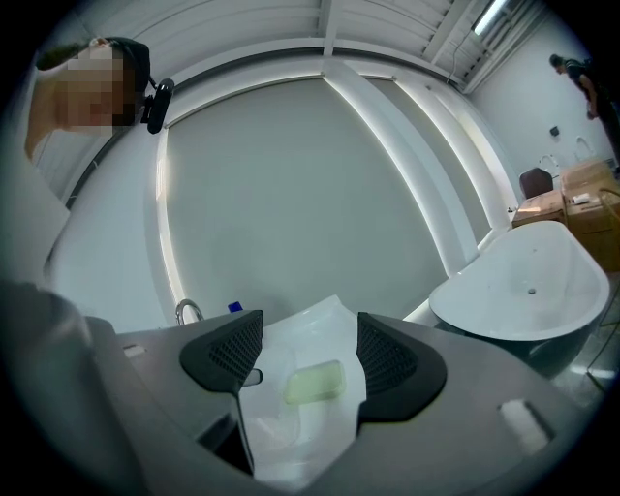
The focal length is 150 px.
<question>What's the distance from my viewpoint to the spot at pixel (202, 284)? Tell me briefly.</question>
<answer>The camera is 64.8 centimetres from the spot at pixel (202, 284).</answer>
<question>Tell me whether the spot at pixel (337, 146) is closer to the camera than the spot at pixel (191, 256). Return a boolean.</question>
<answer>false</answer>
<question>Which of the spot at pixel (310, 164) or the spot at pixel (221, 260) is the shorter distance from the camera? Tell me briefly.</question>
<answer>That's the spot at pixel (221, 260).</answer>
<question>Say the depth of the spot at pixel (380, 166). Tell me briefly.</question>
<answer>The depth is 82.5 centimetres.</answer>
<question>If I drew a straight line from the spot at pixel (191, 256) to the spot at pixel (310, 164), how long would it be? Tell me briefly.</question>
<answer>They're about 84.2 centimetres apart.</answer>
